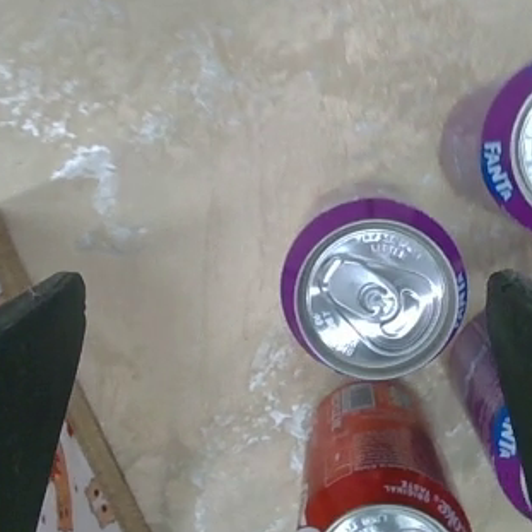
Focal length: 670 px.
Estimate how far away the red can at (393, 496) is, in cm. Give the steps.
Real span ≈ 5.5 cm
Opposite edges: (304, 495), (456, 498)
Span in pixels = √((456 - 304)² + (498 - 495)²) = 152 px
Depth = focal length × real span / span in pixels = 670 × 5.5 / 152 = 24.2 cm
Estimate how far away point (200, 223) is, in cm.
34.0
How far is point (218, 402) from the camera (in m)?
0.348
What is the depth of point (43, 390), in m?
0.124
